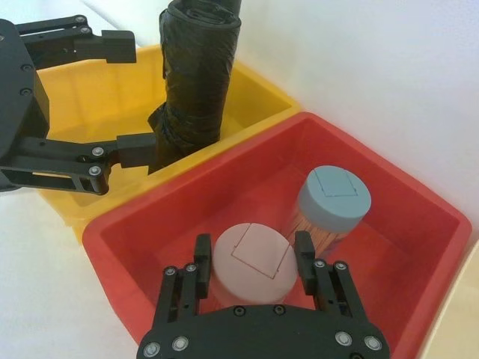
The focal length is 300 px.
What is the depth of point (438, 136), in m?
0.242
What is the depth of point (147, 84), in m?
0.332
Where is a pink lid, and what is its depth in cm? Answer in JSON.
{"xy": [254, 260], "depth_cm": 15.5}
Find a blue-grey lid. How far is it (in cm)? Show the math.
Pixel: (334, 200)
Edge pixels: (304, 184), (364, 215)
Size in the image = √((364 - 304)² + (215 - 184)²) = 68 px
Physical size ≈ 4.5 cm
Distance from the camera = focal length · physical size / size in the image = 300 · 4.5 / 68 = 19.9 cm
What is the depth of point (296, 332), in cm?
9.4
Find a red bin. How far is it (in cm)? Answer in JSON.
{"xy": [188, 180], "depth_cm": 20.6}
